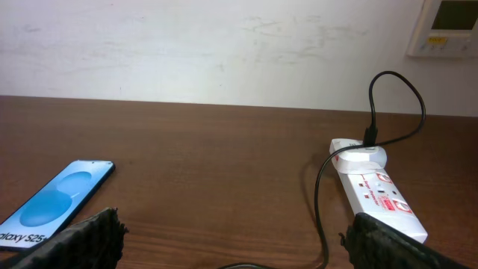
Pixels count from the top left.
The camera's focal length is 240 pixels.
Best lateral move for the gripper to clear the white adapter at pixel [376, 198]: left.
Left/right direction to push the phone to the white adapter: right.
